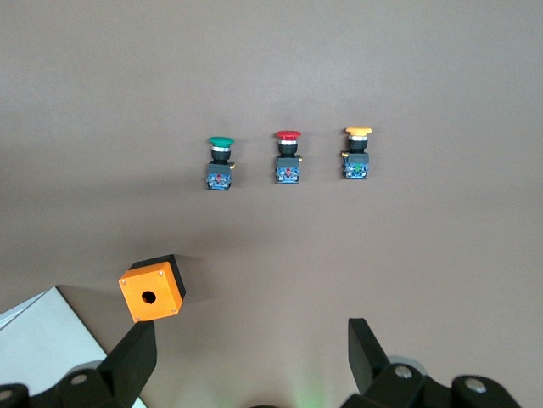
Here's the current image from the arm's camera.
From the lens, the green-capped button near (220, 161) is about 49.6 centimeters away.
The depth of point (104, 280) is 55.8 centimeters.
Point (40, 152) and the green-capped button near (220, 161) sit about 27.8 centimeters from each other.
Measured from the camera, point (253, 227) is 54.6 centimeters away.
